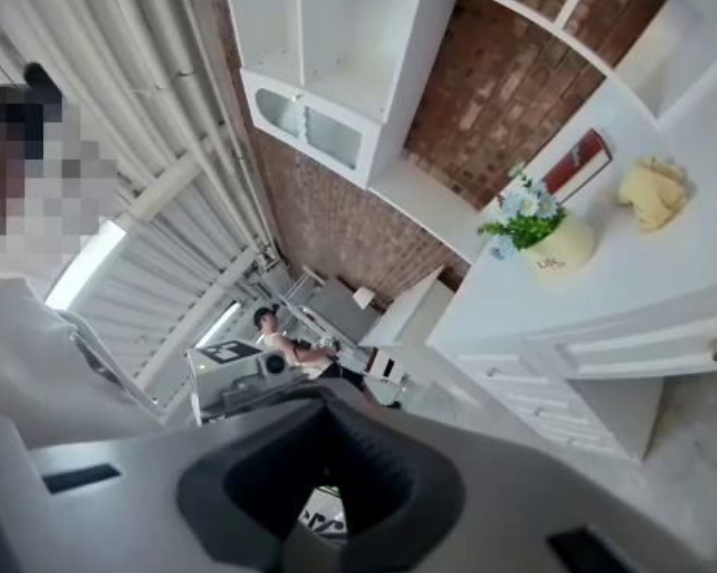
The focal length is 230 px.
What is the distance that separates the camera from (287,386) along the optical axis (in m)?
0.196

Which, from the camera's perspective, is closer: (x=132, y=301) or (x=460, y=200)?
(x=460, y=200)

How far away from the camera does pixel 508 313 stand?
1.534 ft

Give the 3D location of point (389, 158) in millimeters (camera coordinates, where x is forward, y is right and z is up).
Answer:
(892, 136, 519)

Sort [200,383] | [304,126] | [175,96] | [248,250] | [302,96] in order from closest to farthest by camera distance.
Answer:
[200,383] < [302,96] < [304,126] < [175,96] < [248,250]

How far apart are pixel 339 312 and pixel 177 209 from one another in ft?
6.887

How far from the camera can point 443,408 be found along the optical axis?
1.732 meters

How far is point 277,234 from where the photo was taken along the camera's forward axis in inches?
128.35

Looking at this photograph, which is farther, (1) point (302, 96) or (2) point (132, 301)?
(2) point (132, 301)

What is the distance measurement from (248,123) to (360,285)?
2024 millimetres

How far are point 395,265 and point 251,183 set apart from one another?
1570 mm

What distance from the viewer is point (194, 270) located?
2549 millimetres

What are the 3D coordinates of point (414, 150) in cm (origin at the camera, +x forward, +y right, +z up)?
(98.7, 26.7, 61.6)

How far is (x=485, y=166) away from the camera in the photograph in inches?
33.10

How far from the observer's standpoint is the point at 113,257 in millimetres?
1168

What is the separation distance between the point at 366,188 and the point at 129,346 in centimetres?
340.6

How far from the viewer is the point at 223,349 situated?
0.207 m

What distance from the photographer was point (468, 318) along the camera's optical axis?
63.0cm

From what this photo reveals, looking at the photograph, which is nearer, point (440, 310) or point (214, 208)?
point (440, 310)

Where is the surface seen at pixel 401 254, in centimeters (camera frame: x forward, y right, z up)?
(174.2, 32.5, 23.5)

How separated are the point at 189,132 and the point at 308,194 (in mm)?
1019

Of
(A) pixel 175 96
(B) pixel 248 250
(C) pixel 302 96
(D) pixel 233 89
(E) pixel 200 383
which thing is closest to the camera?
(E) pixel 200 383

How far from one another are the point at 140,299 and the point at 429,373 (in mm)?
3015
